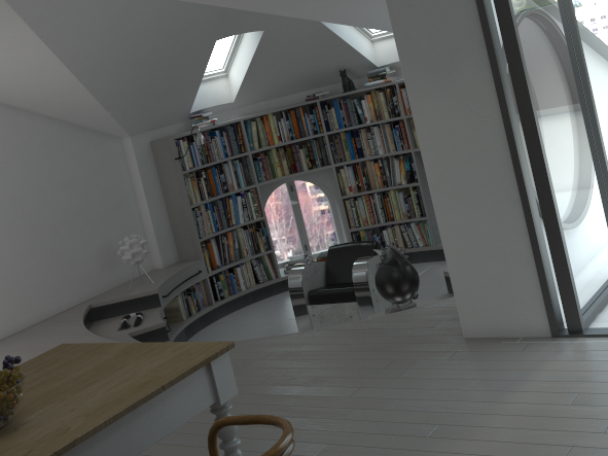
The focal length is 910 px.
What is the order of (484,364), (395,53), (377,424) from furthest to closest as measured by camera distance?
(395,53)
(484,364)
(377,424)

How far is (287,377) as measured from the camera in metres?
5.53

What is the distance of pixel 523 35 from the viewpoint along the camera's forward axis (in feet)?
83.8

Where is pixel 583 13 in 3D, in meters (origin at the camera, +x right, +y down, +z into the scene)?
(6.53, -5.02, 21.64)

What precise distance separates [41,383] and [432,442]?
1.76 m

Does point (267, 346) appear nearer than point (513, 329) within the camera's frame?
No

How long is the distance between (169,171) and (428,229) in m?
2.96

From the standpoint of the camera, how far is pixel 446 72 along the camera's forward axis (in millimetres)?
5120

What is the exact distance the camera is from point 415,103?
5273 millimetres

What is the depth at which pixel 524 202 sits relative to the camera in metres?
5.09

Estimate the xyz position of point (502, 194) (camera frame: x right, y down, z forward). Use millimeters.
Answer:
(1088, -193, 5153)

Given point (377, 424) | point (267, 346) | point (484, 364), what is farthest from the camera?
point (267, 346)

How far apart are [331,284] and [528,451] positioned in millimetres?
4889

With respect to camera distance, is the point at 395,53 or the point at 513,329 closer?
the point at 513,329

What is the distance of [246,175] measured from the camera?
10376 millimetres

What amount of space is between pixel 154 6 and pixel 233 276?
359 centimetres

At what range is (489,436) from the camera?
4.19 meters

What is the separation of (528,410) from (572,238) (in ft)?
32.6

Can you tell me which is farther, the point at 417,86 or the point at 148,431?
the point at 417,86

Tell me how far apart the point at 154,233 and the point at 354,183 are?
7.78 feet

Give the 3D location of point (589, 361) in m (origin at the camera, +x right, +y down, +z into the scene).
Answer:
(1.41, 0.65, 4.78)

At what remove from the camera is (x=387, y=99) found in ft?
33.5

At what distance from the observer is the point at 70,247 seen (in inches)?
354
